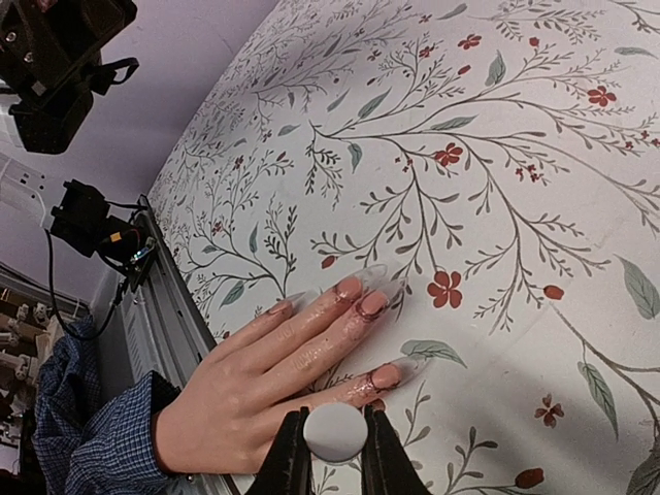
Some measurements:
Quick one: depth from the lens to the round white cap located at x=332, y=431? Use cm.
7.8
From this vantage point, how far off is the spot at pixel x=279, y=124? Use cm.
32.9
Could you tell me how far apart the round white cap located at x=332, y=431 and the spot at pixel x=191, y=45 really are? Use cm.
76.6
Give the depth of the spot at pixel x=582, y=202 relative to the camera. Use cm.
11.9
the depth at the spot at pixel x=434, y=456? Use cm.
12.0
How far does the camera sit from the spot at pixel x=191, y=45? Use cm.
61.4
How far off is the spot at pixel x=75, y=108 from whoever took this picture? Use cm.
26.0
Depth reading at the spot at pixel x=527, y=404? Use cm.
10.6
